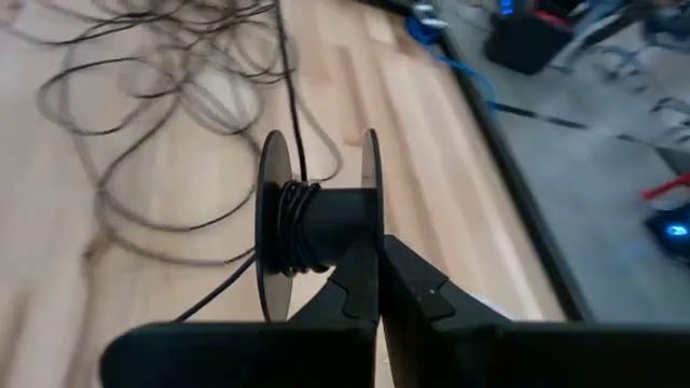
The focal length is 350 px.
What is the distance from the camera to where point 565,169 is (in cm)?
220.5

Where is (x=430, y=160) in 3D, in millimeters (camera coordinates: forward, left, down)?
(435, -109, -39)

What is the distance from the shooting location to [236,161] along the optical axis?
323 millimetres

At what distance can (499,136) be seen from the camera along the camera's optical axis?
1.623ft

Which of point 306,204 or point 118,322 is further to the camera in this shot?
point 118,322

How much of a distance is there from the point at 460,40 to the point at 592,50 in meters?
1.902

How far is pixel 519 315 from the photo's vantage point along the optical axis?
358 millimetres

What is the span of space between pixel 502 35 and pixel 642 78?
244.0cm

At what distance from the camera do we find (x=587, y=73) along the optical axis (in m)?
3.284

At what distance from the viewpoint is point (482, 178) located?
17.96 inches

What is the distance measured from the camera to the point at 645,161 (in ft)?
9.069

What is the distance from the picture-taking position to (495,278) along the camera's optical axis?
0.373 m

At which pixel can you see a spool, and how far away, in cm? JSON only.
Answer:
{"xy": [318, 237], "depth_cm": 11.8}

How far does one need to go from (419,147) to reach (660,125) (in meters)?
4.136

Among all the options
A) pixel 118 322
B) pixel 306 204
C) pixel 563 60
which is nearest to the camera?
pixel 306 204

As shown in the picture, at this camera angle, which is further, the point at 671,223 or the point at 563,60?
the point at 563,60

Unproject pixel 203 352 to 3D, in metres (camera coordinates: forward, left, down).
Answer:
(0.034, 0.014, 0.016)

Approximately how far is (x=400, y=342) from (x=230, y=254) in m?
0.224
